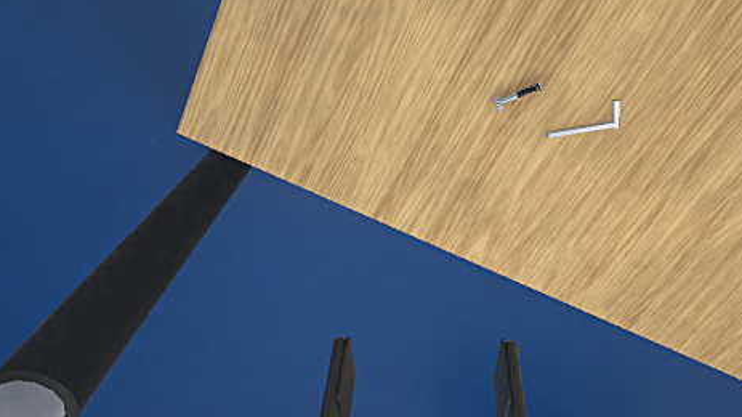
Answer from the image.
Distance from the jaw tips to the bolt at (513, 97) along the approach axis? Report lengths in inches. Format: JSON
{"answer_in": 11.1}
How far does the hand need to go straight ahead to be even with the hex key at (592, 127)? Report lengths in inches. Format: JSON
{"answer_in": 11.1}
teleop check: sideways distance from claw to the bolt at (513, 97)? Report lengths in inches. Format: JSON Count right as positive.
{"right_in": 2.6}
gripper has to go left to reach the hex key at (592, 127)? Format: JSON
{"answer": false}
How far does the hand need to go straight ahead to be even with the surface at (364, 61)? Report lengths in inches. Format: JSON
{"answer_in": 11.4}
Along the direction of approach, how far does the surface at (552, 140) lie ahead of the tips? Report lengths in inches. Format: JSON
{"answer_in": 11.2}
